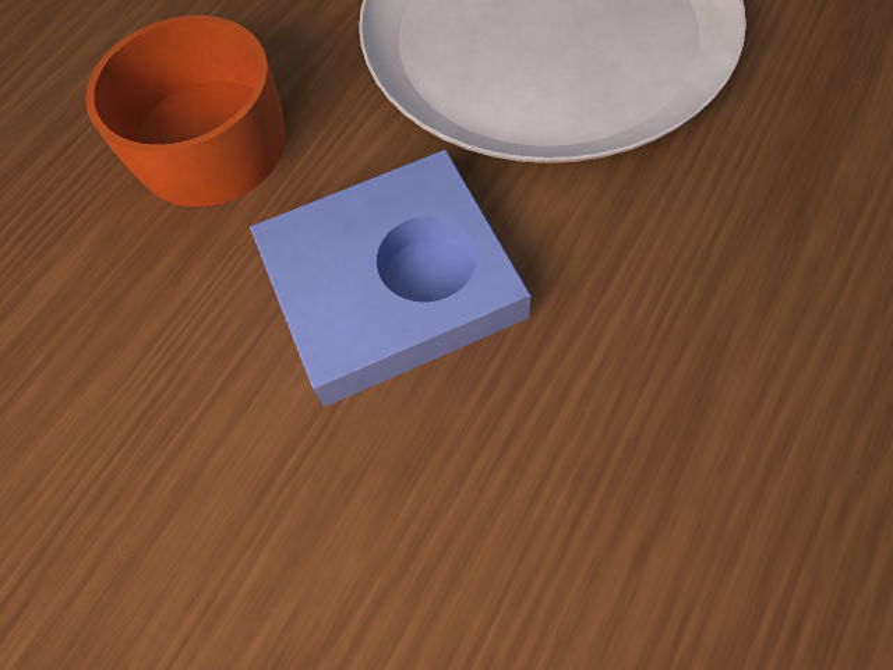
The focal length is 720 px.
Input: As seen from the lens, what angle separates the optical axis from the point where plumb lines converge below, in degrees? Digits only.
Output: 26
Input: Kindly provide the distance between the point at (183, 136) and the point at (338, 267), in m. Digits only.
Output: 0.108
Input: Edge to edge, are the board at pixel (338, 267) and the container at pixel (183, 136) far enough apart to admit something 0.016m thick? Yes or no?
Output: Yes
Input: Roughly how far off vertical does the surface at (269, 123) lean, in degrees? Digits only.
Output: 3
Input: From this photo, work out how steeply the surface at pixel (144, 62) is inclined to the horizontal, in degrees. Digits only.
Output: 88
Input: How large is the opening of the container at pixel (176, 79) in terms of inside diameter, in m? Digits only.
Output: 0.066
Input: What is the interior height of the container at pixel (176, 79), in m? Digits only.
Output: 0.032
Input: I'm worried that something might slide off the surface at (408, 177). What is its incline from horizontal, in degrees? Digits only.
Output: 0
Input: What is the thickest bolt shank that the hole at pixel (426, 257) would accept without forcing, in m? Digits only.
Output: 0.037
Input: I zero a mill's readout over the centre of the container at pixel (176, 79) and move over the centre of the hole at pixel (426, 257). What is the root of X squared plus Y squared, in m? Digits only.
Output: 0.124
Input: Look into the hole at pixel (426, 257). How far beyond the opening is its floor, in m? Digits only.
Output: 0.016
